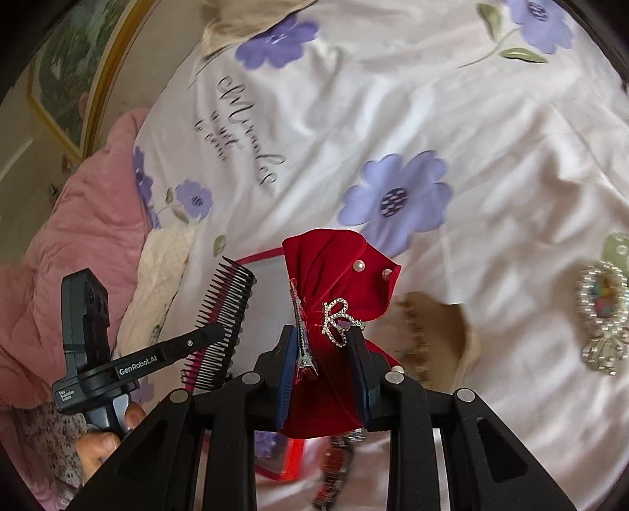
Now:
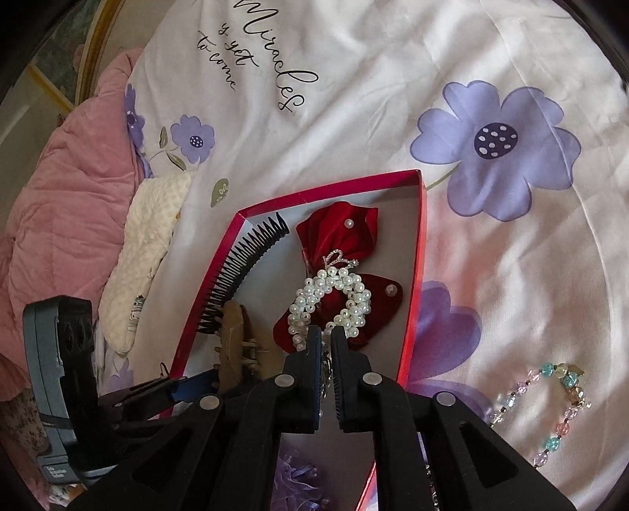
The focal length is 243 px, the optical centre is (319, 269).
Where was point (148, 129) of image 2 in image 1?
[156, 188]
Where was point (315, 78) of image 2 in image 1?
[283, 159]
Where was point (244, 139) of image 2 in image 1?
[236, 204]
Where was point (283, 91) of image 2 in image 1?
[261, 170]
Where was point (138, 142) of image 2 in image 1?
[146, 197]
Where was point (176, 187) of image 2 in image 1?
[183, 238]
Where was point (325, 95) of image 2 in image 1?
[289, 173]
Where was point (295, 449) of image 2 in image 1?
hidden
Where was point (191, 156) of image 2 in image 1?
[193, 213]
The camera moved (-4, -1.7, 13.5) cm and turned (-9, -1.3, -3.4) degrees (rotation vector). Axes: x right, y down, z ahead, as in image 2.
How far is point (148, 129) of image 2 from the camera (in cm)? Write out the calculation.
Same point in image 1: (156, 188)
Lens distortion: too large to triangulate
Depth ≈ 42.3 cm
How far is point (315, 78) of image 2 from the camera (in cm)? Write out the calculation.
Same point in image 1: (283, 159)
Lens distortion: too large to triangulate
Depth ≈ 24.8 cm
